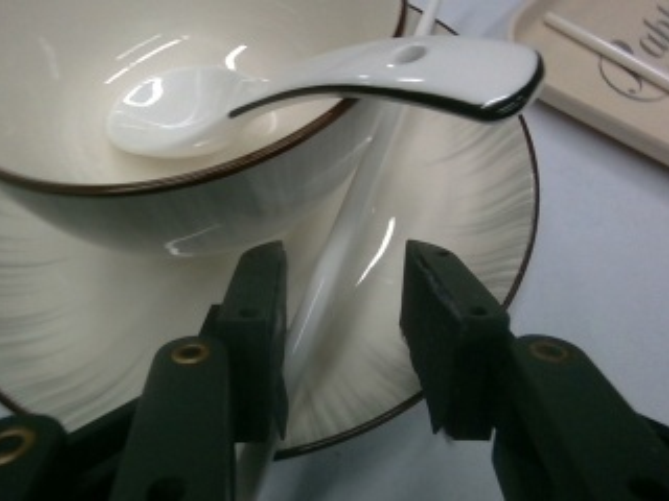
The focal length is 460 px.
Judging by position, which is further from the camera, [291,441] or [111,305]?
[111,305]

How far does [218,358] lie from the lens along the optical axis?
0.218 feet

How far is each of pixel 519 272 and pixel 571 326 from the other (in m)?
0.041

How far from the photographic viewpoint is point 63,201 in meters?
0.082

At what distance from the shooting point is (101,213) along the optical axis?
0.281 feet

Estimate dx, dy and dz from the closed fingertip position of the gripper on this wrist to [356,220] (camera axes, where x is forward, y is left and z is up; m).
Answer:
(0.006, -0.004, 0.015)

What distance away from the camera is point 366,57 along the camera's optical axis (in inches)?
3.43

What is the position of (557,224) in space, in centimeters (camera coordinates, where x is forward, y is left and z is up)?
(16.5, -7.8, 0.9)

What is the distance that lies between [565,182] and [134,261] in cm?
15.7

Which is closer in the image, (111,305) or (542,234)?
(111,305)

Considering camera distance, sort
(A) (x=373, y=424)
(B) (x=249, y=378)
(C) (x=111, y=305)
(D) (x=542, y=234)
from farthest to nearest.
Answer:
(D) (x=542, y=234)
(C) (x=111, y=305)
(A) (x=373, y=424)
(B) (x=249, y=378)

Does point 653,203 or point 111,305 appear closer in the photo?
point 111,305

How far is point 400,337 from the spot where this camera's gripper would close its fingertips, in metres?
0.030

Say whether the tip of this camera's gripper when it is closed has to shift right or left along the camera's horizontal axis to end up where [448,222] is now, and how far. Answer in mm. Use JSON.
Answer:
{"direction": "right", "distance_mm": 36}

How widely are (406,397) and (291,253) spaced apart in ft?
0.217

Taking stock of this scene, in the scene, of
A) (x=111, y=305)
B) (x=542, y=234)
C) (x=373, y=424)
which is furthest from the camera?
(x=542, y=234)

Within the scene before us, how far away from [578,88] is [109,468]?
210 millimetres

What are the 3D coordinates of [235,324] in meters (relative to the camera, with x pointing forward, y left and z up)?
(0.072, 0.016, -0.012)

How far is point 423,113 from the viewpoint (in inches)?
6.69

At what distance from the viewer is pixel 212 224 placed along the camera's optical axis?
96 millimetres

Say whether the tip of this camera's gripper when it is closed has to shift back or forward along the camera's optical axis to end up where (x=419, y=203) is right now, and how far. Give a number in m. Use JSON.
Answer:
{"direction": "forward", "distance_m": 0.045}

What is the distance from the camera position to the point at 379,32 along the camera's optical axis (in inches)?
4.49

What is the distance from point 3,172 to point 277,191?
54 mm

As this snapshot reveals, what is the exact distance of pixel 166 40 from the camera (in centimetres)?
14.6

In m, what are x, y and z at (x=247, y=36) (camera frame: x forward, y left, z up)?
(0.147, 0.029, 0.071)

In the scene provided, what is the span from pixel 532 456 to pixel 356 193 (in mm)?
76

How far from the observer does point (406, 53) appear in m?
0.084
